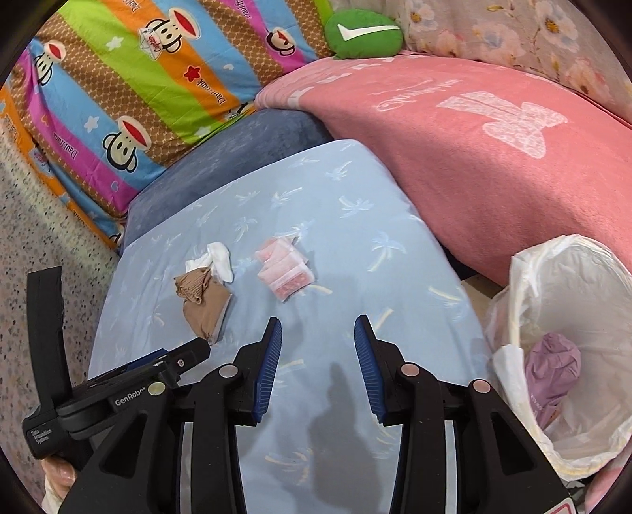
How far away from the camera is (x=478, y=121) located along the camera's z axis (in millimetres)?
269

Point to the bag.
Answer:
(573, 316)

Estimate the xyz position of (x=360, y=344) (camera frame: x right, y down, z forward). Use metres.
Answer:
(0.020, 0.036, 0.107)

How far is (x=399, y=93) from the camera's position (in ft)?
1.314

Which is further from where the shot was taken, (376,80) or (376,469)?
(376,80)

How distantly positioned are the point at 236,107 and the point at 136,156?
1.491 feet

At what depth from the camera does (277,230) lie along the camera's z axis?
328 mm

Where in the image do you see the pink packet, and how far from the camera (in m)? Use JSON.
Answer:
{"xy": [290, 276], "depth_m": 0.251}

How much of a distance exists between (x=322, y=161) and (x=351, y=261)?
22.7 cm

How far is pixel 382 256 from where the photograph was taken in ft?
0.822

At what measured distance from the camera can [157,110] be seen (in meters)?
0.612

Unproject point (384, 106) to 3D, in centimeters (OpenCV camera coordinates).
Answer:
(12.7, -30.3, 38.1)

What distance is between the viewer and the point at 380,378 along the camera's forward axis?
0.253 feet

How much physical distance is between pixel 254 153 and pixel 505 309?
2.195ft

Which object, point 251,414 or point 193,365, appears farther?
point 193,365

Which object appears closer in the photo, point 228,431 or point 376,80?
point 228,431

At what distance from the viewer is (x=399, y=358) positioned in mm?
88

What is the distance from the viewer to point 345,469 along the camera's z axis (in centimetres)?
14.4

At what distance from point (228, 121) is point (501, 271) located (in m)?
1.046
